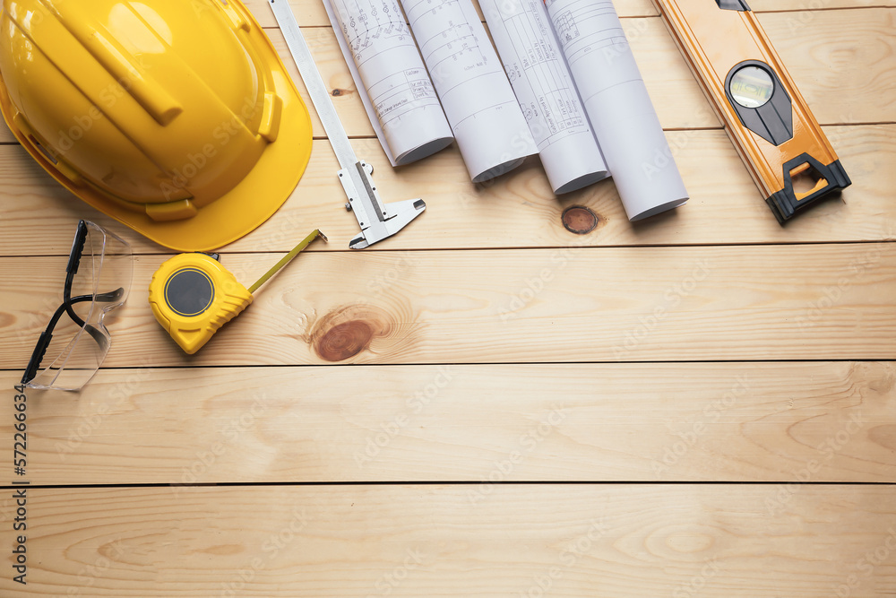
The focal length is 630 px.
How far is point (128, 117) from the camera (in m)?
0.44
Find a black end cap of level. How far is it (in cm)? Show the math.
Pixel: (788, 195)
Edge pixels: (771, 208), (842, 166)
Apparent size = √((842 − 771)² + (208 − 166)²) = 82 px
Actual size ≈ 6.6 cm
Depth = focal length × actual size ÷ apparent size = 630 × 6.6 ÷ 82 = 50.7 cm
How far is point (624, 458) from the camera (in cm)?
50.2
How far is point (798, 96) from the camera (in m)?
0.52
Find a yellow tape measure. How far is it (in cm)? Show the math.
Pixel: (203, 295)
Edge pixels: (155, 315), (325, 239)
Apparent size = √((325 − 155)² + (315 − 239)²) = 186 px
Actual size ≈ 14.3 cm
Depth = focal length × actual size ÷ apparent size = 630 × 14.3 ÷ 186 = 48.4 cm
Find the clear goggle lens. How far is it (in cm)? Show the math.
Pixel: (83, 310)
Edge pixels: (55, 387), (112, 233)
Apparent size = √((112 − 55)² + (387 − 233)²) = 164 px
Actual size ≈ 13.1 cm
Depth = focal length × actual size ÷ apparent size = 630 × 13.1 ÷ 164 = 50.3 cm
